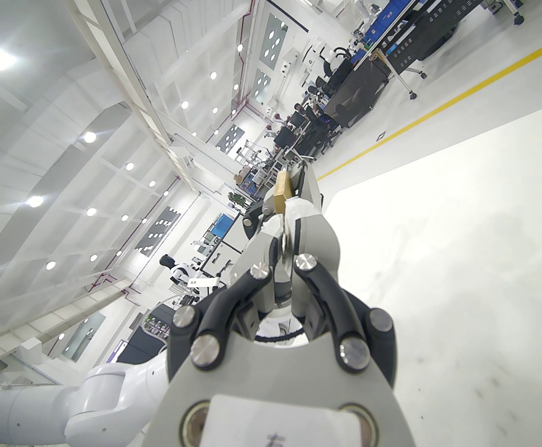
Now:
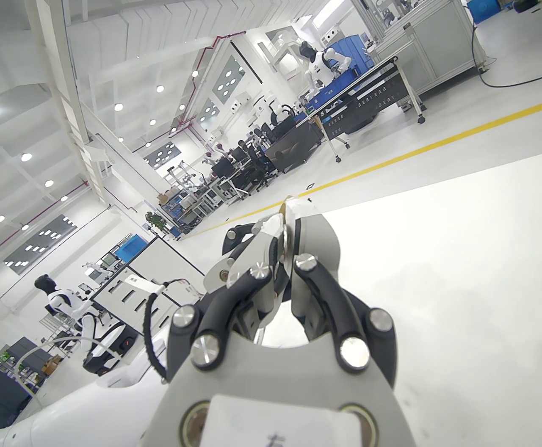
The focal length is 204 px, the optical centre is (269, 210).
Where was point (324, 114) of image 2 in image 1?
[387, 43]
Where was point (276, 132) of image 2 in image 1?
[333, 83]
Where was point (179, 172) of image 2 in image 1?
[246, 152]
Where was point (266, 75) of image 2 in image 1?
[310, 20]
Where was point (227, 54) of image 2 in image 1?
[266, 13]
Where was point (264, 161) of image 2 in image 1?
[325, 119]
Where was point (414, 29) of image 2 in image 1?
out of view
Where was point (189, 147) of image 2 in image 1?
[250, 125]
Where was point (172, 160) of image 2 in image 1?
[238, 141]
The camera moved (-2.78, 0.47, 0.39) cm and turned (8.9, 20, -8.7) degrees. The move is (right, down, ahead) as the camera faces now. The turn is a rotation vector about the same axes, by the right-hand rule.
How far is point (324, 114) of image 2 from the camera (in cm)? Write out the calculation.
Match in image 1: (387, 43)
Lens distortion: too large to triangulate
Depth ≈ 285.1 cm
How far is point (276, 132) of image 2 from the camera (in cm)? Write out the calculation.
Match in image 1: (333, 83)
Lens distortion: small
With the camera's turn undone = (333, 83) rotated by (-8.9, -20, 8.7) degrees = (272, 133)
Disparity in x = 272 - 276 = -4 px, too small to triangulate
Depth ≈ 444.7 cm
